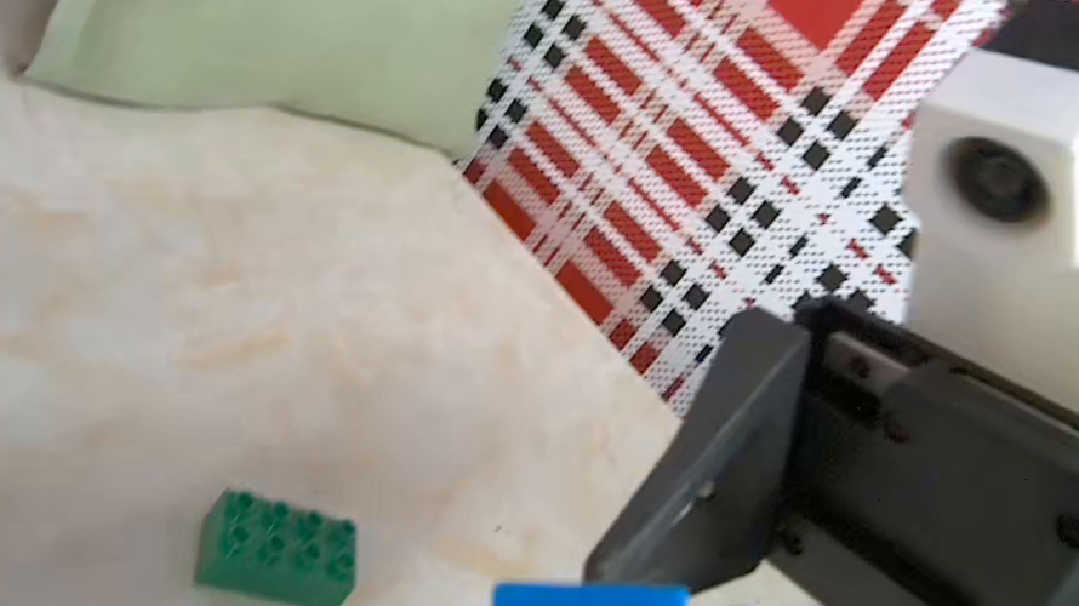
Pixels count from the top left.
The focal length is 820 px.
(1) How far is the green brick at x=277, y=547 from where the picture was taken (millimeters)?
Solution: Approximately 349mm.
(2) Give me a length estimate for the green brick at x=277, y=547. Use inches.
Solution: 2.6in.
